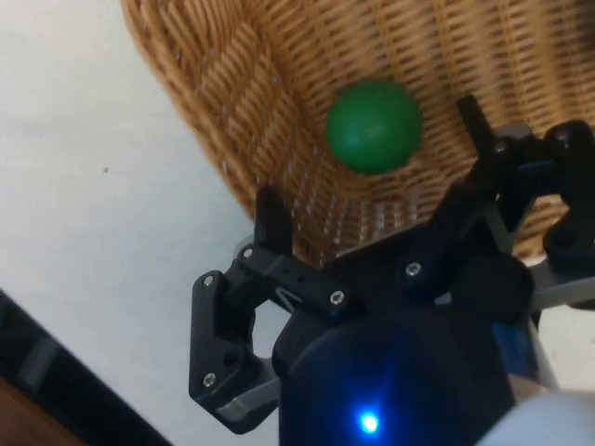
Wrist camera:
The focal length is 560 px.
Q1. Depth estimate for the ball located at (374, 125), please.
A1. Its depth is about 24.9 centimeters.

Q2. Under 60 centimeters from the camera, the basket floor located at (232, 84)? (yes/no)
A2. yes

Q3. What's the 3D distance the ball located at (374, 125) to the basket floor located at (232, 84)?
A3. I get 6.5 centimeters.

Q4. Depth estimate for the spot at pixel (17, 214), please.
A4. The depth is 40.0 centimeters.

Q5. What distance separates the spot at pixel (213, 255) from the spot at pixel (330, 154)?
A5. Looks like 13.5 centimeters.

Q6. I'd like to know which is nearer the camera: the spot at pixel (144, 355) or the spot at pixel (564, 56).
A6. The spot at pixel (564, 56) is in front.

